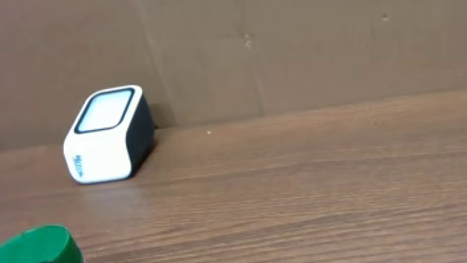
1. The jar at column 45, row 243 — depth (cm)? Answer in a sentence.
From where the picture was taken, the jar at column 45, row 243 is about 31.1 cm away.
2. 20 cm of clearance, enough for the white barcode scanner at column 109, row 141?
Yes
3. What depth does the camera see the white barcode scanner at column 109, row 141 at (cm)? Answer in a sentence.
The camera is separated from the white barcode scanner at column 109, row 141 by 54.3 cm.
